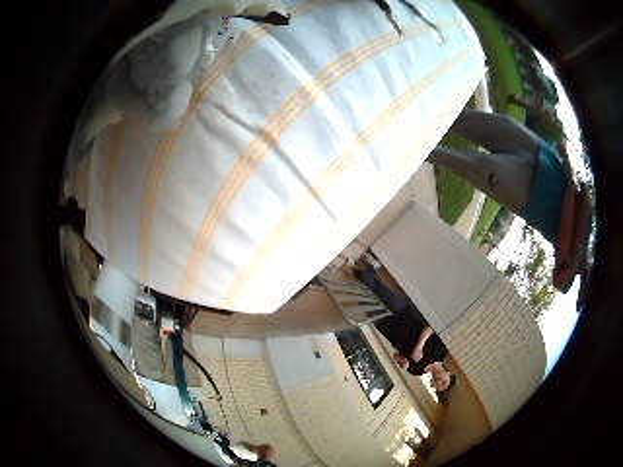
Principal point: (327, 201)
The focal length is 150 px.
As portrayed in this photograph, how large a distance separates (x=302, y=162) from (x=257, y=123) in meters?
0.047

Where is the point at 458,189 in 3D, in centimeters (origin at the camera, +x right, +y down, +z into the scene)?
(220.1, -42.3, 184.7)

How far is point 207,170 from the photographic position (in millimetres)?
89

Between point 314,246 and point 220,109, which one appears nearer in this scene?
point 220,109

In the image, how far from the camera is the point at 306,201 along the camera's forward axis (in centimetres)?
14.1

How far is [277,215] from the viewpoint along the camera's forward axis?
136mm

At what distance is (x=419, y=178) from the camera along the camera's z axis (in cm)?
137.0

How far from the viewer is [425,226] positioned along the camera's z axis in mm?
1356

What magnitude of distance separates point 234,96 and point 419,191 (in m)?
1.845

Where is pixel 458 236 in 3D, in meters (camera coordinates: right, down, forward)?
(1.297, 0.202, 1.093)

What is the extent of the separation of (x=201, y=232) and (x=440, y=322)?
1.612m

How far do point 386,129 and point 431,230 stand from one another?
1.579m

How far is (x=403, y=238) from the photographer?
4.762ft

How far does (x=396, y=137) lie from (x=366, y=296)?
52.3cm

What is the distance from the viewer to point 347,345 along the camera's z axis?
3.919 meters

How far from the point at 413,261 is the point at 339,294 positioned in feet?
4.252

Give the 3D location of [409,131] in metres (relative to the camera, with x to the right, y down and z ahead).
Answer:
(0.102, -0.100, 0.144)

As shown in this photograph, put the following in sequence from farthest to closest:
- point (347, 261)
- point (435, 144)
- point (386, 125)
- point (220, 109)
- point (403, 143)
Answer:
1. point (347, 261)
2. point (435, 144)
3. point (403, 143)
4. point (386, 125)
5. point (220, 109)

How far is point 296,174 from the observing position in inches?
4.83

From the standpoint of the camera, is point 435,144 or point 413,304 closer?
point 435,144

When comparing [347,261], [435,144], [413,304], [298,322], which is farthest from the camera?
[298,322]

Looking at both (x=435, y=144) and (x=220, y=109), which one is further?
(x=435, y=144)

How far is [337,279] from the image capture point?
1.460ft
